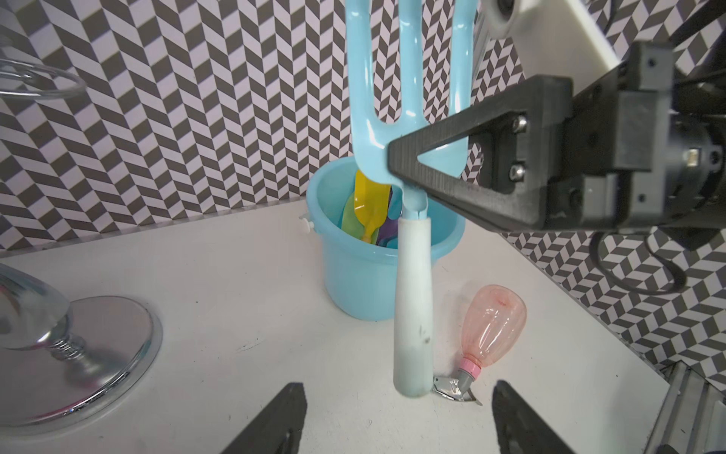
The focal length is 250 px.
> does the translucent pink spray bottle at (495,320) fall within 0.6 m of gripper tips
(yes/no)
Yes.
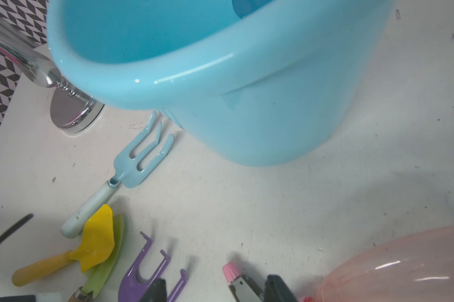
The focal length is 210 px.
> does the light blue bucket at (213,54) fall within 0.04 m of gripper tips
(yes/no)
No.
